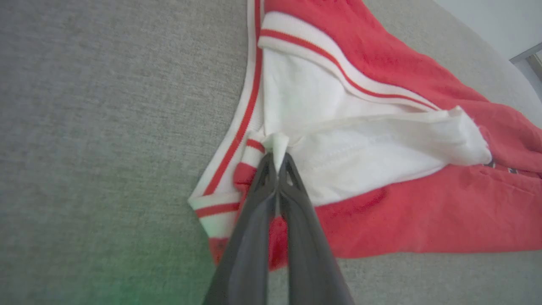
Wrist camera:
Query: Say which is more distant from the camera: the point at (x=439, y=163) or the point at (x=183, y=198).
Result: The point at (x=439, y=163)
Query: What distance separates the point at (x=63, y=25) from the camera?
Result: 0.085 metres
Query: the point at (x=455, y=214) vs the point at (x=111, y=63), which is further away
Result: The point at (x=455, y=214)
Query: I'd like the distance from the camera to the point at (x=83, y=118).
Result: 0.080 metres
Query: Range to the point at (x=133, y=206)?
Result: 0.080 metres
